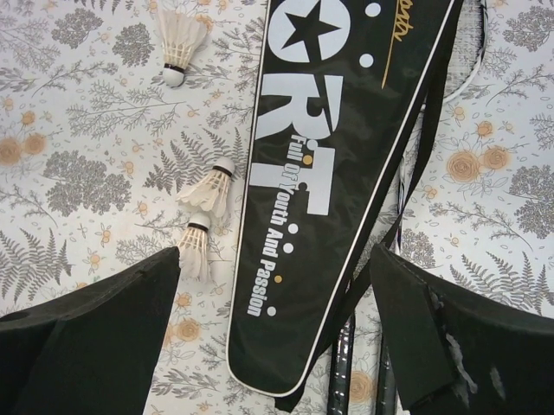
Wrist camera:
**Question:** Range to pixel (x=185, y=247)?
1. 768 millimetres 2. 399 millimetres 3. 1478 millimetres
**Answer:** 2. 399 millimetres

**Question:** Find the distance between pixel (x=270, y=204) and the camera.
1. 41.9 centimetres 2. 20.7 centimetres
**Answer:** 1. 41.9 centimetres

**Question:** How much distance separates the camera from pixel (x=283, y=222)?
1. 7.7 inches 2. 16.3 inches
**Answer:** 2. 16.3 inches

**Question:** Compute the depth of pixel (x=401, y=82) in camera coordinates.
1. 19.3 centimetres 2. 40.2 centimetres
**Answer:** 2. 40.2 centimetres

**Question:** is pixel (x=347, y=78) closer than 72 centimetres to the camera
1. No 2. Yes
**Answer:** 2. Yes

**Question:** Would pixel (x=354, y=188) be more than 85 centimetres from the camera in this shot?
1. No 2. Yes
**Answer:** 1. No

